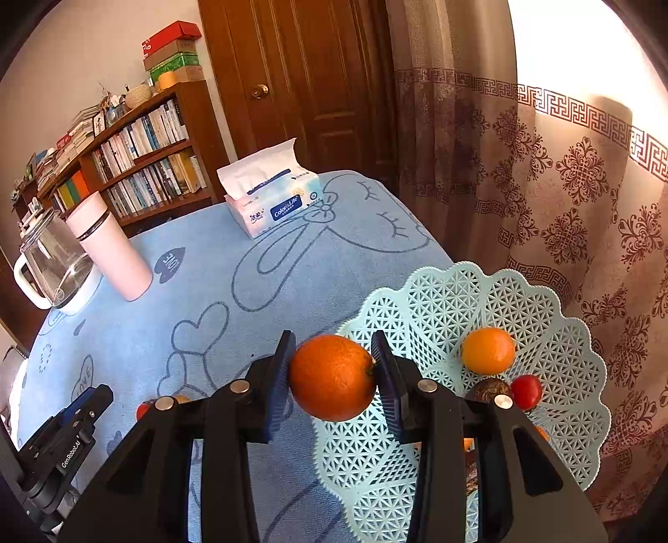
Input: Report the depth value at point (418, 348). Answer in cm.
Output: Roughly 18.8 cm from the viewpoint.
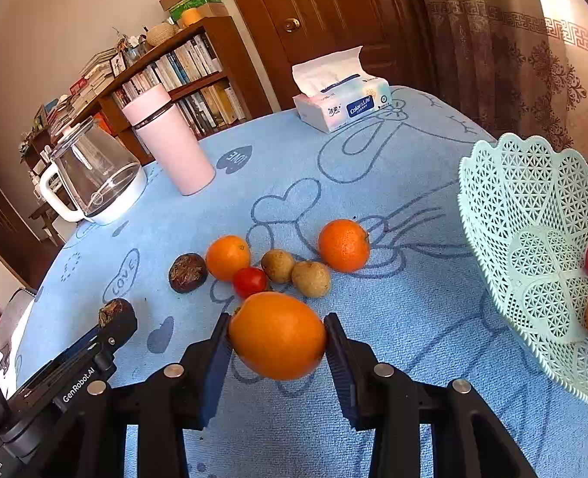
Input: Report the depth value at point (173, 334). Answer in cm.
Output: Roughly 20.1 cm from the viewpoint.
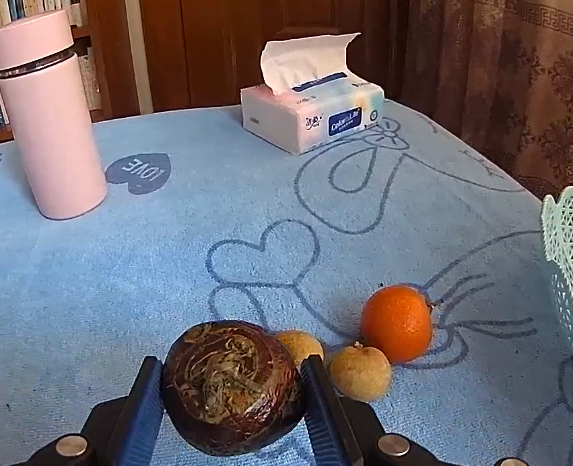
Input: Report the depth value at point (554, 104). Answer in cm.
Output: Roughly 74.5 cm from the viewpoint.
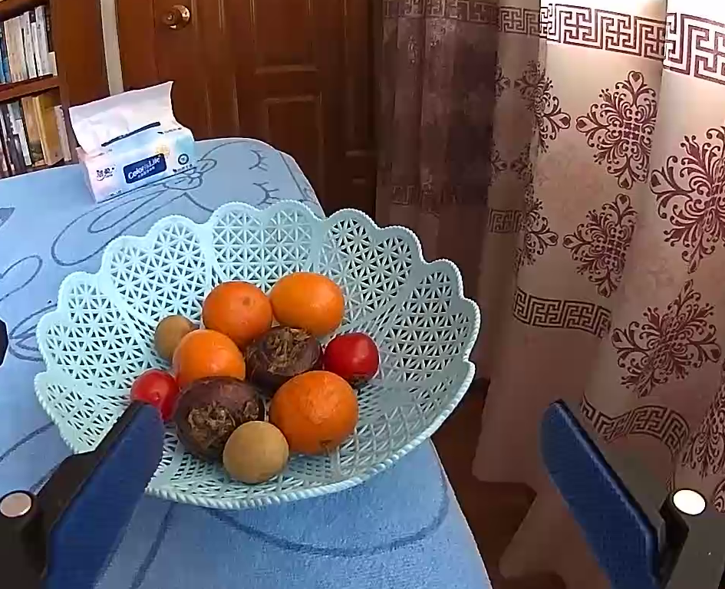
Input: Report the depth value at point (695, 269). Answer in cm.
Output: Roughly 35.7 cm from the viewpoint.
